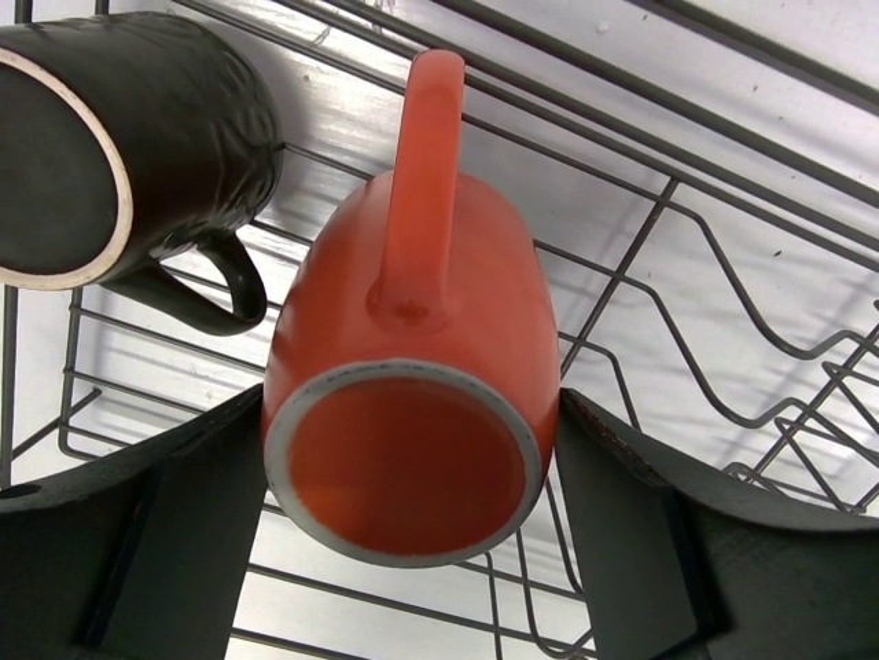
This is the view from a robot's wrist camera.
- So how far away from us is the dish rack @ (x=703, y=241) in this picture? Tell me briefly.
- 21.8cm.
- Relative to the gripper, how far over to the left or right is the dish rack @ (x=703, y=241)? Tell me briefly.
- 11.3cm right, more or less.
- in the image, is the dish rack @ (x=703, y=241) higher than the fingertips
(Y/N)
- Y.
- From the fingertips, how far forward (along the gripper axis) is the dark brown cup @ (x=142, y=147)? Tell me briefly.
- Approx. 1.9cm.
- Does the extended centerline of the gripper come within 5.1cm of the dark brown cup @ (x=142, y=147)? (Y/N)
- N
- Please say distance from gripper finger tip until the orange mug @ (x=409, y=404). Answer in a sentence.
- The fingertips are 4.6cm from the orange mug @ (x=409, y=404).
